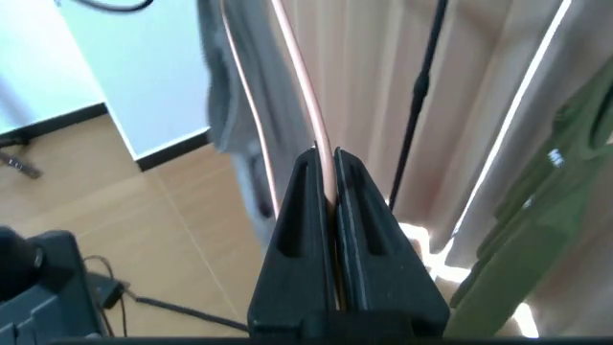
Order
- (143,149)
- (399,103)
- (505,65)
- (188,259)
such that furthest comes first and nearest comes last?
(143,149), (188,259), (399,103), (505,65)

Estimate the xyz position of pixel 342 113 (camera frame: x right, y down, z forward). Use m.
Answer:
(0.152, -0.239, 1.254)

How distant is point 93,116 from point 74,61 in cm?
40.3

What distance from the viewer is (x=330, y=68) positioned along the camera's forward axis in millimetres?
1158

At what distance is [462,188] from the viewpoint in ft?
3.210

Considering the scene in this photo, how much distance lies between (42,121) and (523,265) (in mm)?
2883

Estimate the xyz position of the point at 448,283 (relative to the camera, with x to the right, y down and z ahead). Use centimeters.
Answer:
(51.8, 39.7, 110.7)

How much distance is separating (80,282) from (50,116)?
8.071 ft

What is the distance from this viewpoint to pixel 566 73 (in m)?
0.634

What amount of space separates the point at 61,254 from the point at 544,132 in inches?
39.10

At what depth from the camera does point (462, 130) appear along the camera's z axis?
2.853ft

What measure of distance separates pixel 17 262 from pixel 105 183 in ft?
5.199

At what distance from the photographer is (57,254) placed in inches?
18.05

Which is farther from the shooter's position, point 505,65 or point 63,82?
point 63,82

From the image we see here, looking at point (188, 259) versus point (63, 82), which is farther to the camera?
point (63, 82)

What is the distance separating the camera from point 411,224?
1265 mm

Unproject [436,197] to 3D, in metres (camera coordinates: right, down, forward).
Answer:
(0.460, 0.088, 1.081)

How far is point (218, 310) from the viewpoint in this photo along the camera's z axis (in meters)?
1.205

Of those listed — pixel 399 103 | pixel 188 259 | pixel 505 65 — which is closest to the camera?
pixel 505 65

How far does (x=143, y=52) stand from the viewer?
61.20 inches

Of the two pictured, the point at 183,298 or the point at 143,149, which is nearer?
the point at 183,298

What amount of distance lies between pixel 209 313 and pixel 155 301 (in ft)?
0.777

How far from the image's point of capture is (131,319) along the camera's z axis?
1.195 meters
